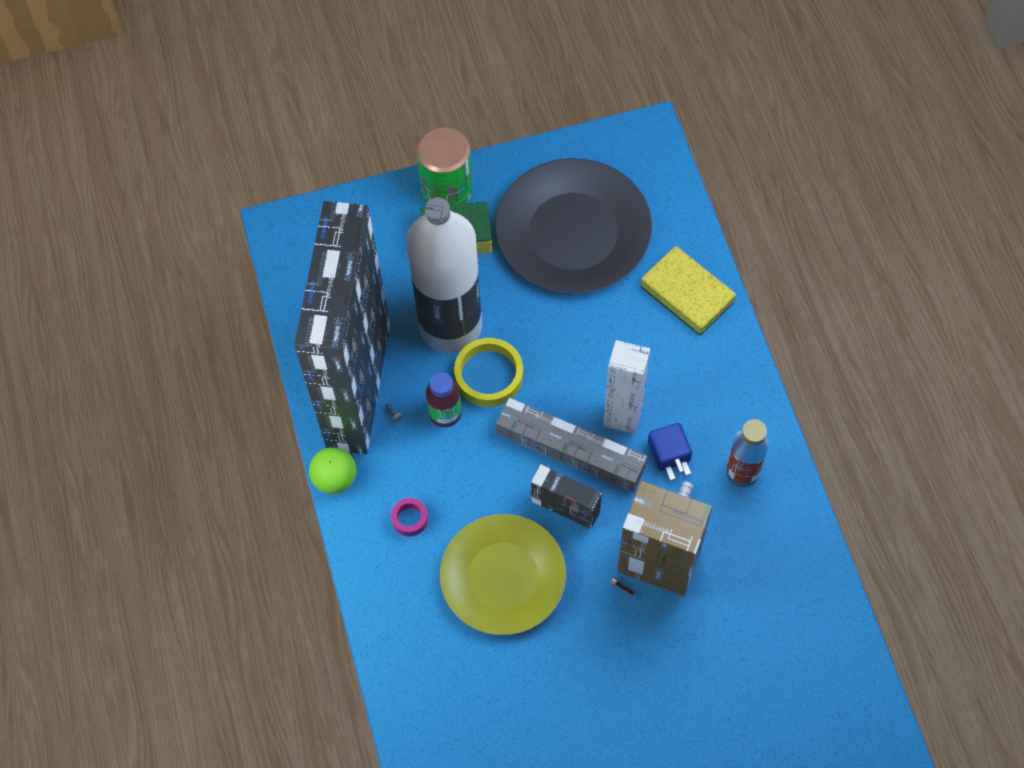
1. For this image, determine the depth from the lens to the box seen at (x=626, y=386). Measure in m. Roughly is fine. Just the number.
2.1
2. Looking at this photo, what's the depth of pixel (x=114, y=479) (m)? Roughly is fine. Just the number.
2.9
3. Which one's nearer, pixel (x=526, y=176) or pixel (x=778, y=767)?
pixel (x=778, y=767)
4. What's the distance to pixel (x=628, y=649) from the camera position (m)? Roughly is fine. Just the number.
2.1
